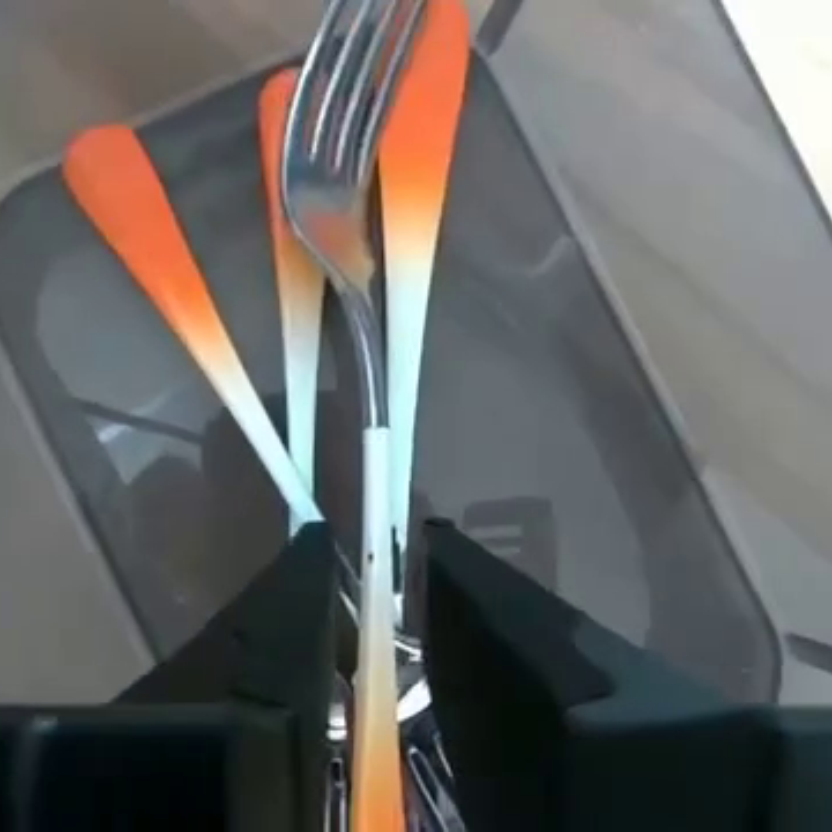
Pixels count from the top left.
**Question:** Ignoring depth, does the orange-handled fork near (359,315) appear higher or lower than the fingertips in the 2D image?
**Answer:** The orange-handled fork near (359,315) is higher in the 2D image.

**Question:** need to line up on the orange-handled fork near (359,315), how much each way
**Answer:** That's 0.2 centimeters left and 2.4 centimeters up.

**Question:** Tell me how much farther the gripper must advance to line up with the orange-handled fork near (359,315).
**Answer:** About 4.8 centimeters, forward only.

